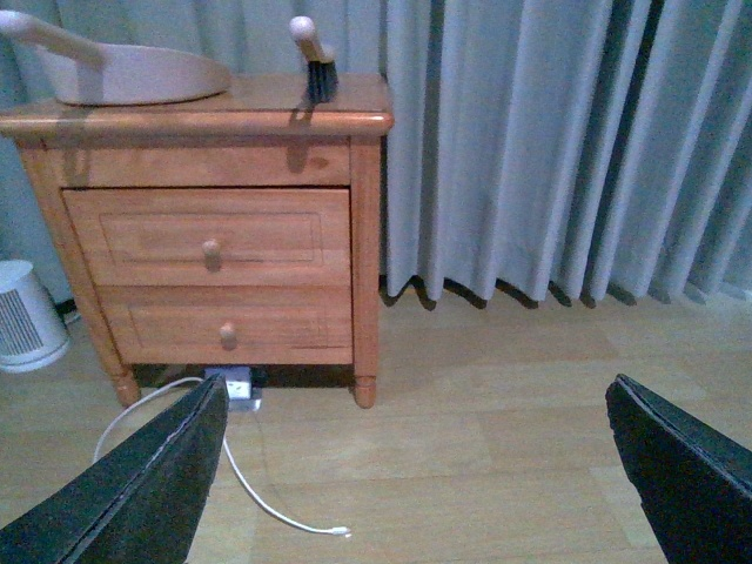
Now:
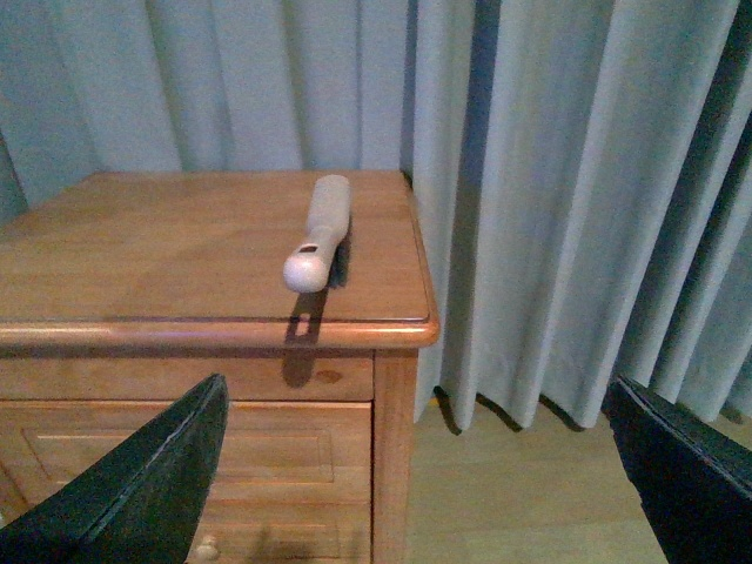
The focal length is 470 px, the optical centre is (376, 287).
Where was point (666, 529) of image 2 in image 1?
on the gripper
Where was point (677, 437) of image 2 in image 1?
on the gripper
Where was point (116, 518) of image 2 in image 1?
on the gripper
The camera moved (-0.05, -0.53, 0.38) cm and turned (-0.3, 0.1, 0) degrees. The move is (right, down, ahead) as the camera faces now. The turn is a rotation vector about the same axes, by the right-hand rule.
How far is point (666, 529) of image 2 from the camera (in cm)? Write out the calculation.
In image 1: it moves with the camera, so can't triangulate
Depth: about 8.3 cm
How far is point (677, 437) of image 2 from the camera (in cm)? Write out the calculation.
In image 1: it moves with the camera, so can't triangulate
Depth: about 8.0 cm
